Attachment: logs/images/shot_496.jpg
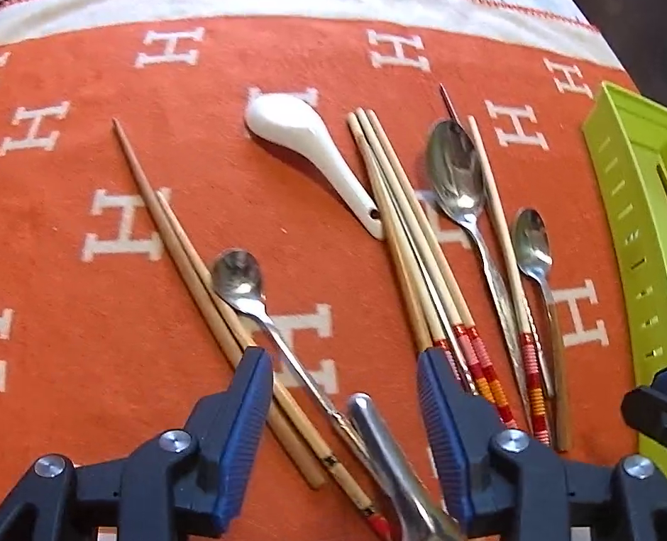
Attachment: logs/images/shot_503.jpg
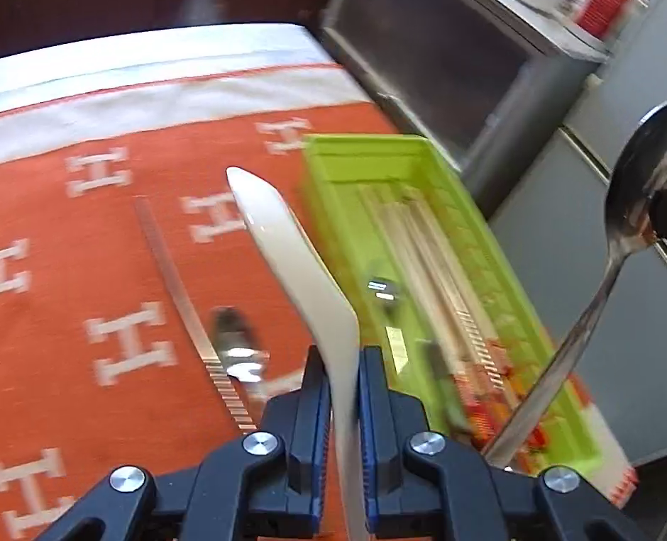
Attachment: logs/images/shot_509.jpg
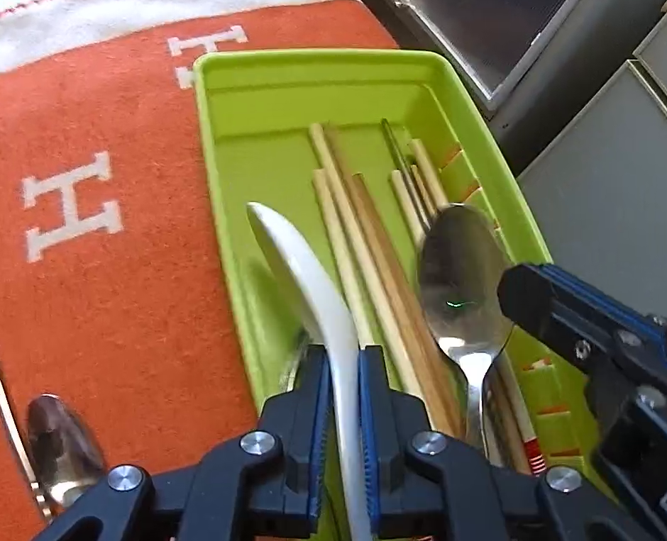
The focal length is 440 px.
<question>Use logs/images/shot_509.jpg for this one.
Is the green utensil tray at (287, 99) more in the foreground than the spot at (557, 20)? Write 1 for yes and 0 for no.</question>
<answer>1</answer>
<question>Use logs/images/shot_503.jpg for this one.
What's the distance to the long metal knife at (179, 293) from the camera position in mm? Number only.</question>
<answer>275</answer>
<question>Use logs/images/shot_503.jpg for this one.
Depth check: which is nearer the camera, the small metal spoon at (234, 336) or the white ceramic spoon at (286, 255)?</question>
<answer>white ceramic spoon</answer>
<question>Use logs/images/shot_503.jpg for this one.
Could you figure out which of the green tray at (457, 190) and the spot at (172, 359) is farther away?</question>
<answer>green tray at (457, 190)</answer>
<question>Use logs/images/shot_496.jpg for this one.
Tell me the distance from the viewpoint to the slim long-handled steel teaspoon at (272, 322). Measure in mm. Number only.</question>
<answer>213</answer>
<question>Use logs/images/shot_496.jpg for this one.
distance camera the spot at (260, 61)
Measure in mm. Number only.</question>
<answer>284</answer>
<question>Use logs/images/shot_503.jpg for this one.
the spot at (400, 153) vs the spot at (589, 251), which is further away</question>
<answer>spot at (589, 251)</answer>
